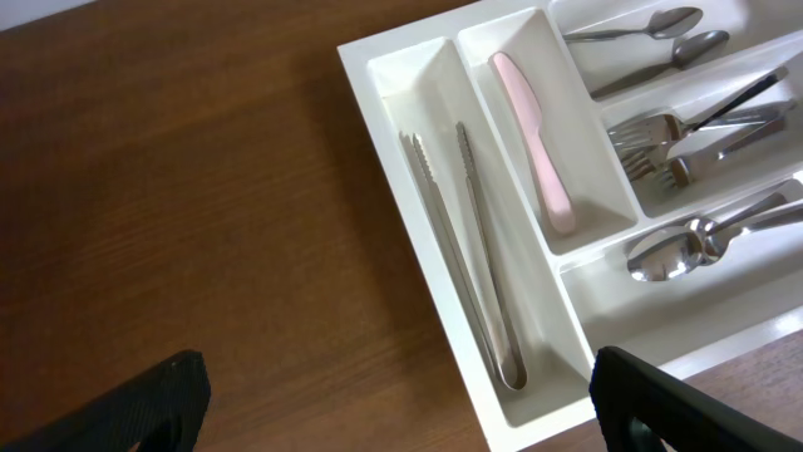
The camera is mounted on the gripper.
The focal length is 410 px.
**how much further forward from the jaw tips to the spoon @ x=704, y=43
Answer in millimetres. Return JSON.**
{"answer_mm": 344}

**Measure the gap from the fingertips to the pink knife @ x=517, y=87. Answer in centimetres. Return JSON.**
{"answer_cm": 33.7}

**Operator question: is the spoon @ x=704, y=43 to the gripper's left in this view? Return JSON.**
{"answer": false}

